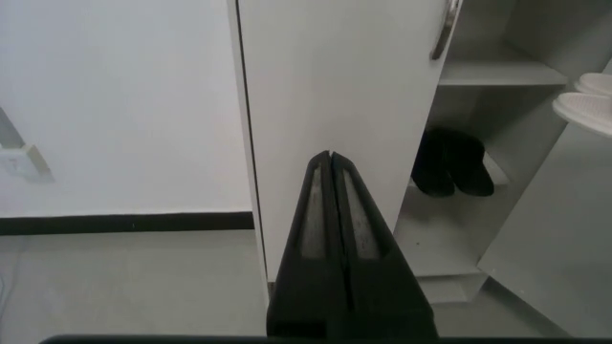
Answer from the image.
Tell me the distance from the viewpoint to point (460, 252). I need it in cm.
The depth is 63.7 centimeters.
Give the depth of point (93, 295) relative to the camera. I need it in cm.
Roughly 67.4 centimeters.
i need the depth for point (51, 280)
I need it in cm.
Looks like 69.8 centimeters.
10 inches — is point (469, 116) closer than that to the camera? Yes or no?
No
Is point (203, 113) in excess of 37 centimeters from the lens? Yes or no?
Yes
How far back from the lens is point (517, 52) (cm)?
Roughly 49.1 centimeters.
